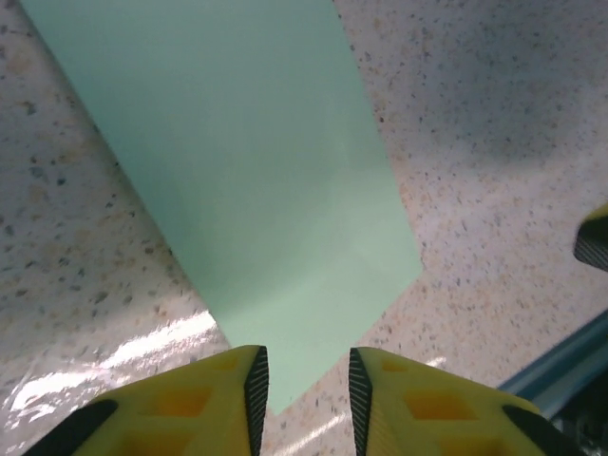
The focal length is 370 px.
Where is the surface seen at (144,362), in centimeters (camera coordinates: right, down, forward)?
(-5.5, 4.7, 12.7)

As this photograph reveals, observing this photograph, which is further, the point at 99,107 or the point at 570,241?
the point at 570,241

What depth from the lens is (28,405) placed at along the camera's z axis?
0.11 m

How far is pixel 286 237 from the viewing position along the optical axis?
0.14m

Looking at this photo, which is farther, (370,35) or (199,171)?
(370,35)

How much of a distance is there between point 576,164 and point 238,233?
21.7 centimetres

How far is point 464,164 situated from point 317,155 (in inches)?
3.26

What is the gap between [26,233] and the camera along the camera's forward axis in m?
0.11

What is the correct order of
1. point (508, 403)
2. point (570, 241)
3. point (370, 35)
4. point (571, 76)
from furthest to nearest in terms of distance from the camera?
point (570, 241) → point (571, 76) → point (370, 35) → point (508, 403)

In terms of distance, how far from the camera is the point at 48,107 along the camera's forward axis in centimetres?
10.5

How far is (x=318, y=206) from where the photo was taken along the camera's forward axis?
14.9 centimetres

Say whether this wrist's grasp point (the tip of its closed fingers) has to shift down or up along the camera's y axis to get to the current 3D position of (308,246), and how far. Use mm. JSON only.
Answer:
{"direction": "up", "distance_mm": 27}

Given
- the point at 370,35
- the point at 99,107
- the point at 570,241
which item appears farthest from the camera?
the point at 570,241

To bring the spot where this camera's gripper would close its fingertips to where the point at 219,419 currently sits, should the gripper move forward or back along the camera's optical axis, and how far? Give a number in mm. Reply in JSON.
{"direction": "back", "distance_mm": 36}

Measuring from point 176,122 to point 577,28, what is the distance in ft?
0.75

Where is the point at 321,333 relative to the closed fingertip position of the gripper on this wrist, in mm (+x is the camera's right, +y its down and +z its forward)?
(6, 12, 66)

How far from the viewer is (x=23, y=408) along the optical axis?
11.3 centimetres

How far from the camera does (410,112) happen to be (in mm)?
163

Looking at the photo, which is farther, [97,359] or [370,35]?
[370,35]

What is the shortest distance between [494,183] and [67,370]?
0.20 metres

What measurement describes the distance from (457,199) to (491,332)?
8.6 centimetres

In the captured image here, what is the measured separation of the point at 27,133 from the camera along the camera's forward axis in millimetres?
103

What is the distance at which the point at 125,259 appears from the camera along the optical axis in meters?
0.12

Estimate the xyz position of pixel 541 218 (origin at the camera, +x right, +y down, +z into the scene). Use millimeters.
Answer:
(142, -5, 219)

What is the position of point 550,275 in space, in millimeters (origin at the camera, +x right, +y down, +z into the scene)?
(156, 31, 232)

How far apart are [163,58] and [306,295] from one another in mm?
100

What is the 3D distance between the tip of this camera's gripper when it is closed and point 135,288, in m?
0.07
